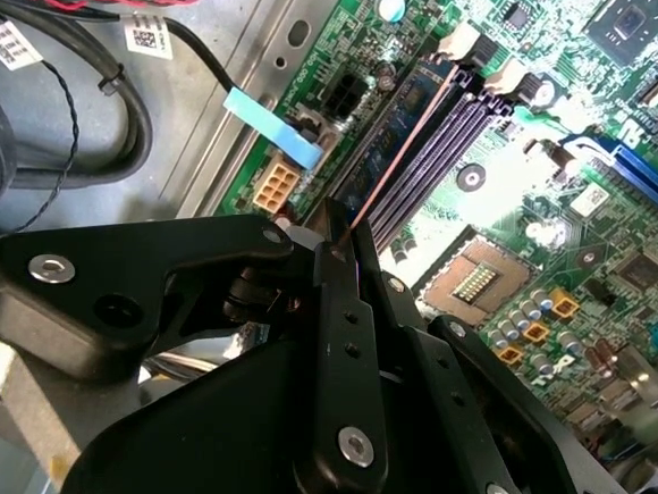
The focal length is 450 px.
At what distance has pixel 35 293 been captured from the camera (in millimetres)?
63

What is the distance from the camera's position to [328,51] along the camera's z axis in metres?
0.151

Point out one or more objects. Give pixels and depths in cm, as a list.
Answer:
- white latches (460, 42): 13.3 cm
- empty socket (475, 282): 21.0 cm
- ram (396, 157): 16.5 cm

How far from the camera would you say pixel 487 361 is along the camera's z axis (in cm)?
10.7

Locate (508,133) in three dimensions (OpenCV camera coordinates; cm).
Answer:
(6.9, -4.3, 17.2)

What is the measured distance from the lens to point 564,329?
0.233 metres

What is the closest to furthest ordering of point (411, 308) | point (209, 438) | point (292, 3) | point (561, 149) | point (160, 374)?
point (209, 438) → point (411, 308) → point (292, 3) → point (561, 149) → point (160, 374)

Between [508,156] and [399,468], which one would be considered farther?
[508,156]

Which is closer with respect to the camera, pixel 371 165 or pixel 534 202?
pixel 371 165

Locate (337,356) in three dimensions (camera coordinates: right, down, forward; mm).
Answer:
(1, 19, 79)

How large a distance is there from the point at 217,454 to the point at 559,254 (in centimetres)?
19.0

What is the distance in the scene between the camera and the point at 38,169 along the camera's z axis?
166 millimetres

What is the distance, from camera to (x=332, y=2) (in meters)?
0.151

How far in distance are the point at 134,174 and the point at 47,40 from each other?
0.056m

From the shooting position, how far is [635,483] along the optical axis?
212mm

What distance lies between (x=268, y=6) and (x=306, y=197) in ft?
0.228

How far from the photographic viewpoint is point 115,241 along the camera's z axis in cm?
8.1

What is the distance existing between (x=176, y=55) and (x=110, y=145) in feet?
0.151
